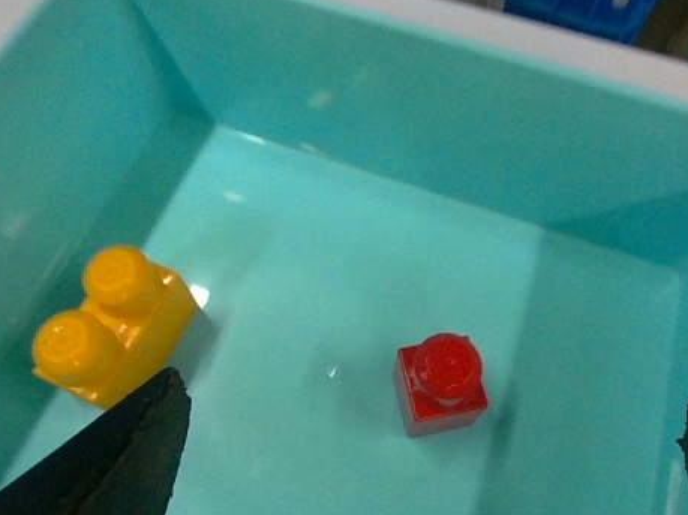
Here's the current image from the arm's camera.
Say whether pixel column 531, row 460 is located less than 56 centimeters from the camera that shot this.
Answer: Yes
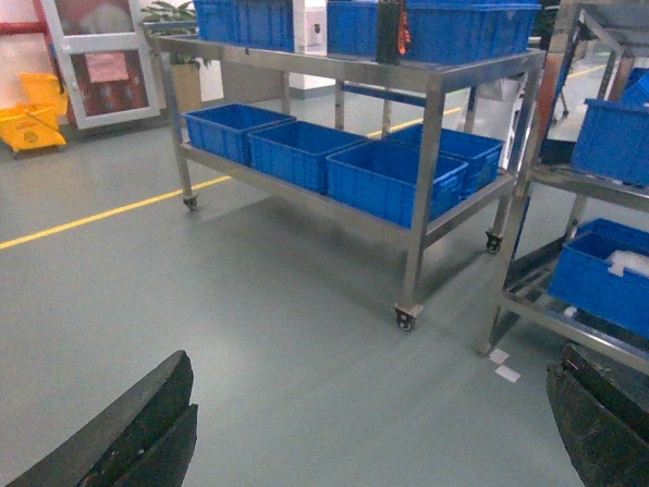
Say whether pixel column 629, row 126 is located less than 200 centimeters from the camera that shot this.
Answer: Yes
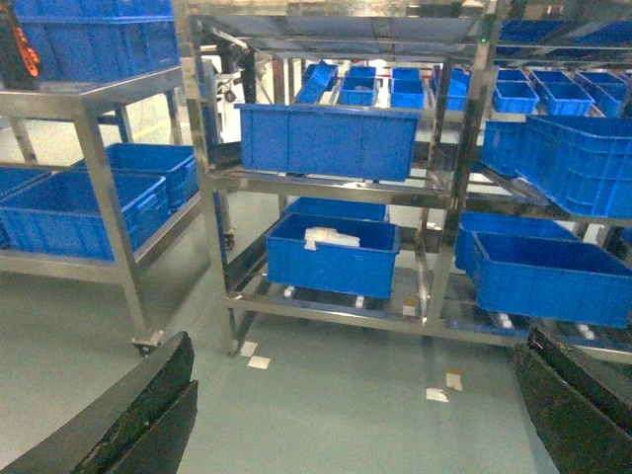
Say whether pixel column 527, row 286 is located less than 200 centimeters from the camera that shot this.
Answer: Yes
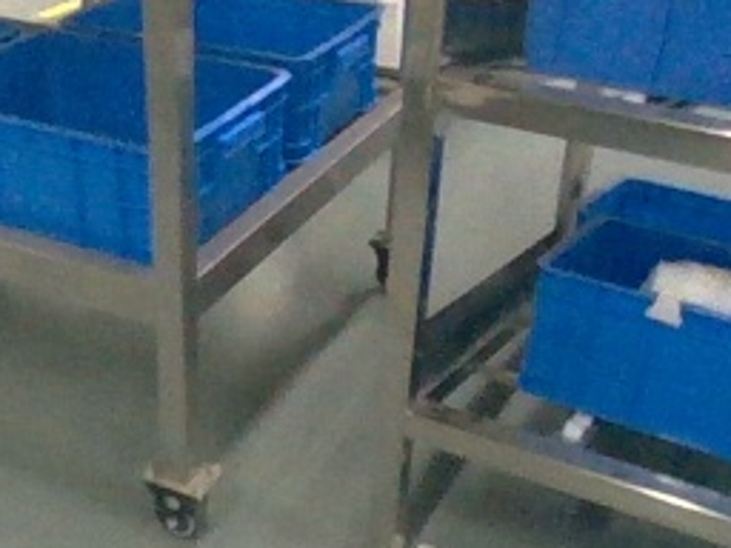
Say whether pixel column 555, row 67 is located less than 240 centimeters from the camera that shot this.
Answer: Yes
